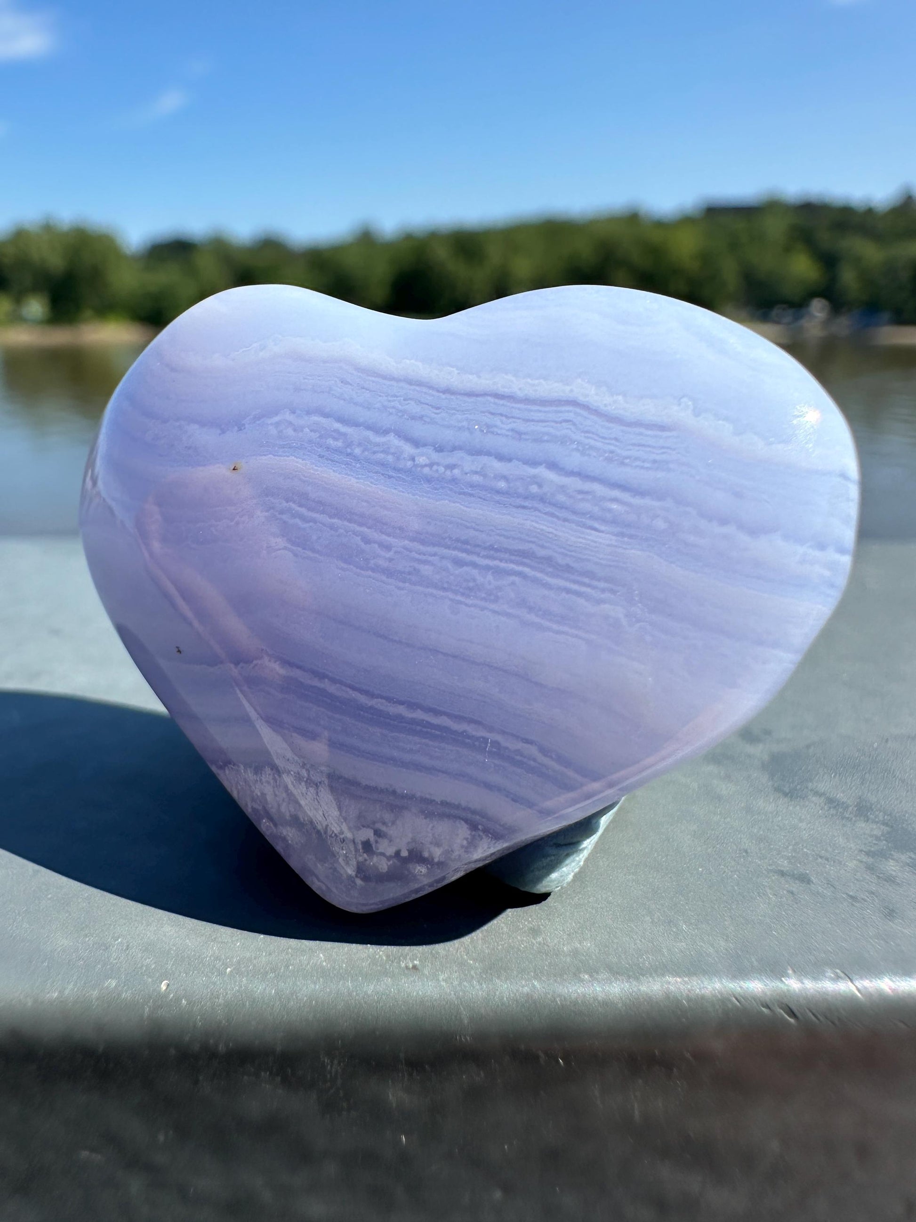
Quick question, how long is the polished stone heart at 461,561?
About 0.060 m, I think.
